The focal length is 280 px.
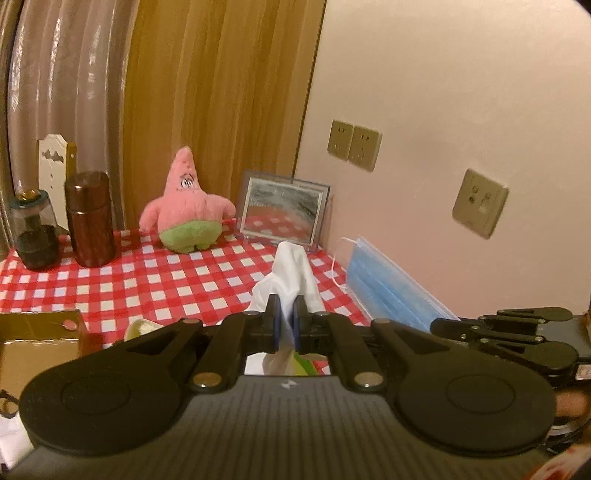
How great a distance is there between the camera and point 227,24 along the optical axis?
20.58 inches

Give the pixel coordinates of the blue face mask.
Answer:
[384,284]

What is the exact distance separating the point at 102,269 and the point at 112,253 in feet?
0.165

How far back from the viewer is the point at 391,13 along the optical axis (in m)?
0.431

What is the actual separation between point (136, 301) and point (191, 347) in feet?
1.528

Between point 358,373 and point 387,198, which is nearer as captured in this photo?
point 358,373

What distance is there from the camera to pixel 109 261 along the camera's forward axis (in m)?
0.527

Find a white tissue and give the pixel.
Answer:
[292, 273]

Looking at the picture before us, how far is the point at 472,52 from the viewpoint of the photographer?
311 mm

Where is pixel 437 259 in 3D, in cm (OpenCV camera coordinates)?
(27.1, 4.7, 44.9)

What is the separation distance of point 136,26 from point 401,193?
698mm

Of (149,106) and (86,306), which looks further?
(149,106)

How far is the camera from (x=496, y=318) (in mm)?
195

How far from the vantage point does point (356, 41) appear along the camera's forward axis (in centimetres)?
53.8

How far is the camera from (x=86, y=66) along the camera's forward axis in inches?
35.69

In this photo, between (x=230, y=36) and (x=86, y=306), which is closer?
(x=86, y=306)

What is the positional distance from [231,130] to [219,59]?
196 mm

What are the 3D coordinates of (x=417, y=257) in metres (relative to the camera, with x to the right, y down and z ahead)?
(0.248, 0.046, 0.488)

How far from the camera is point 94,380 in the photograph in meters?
0.049
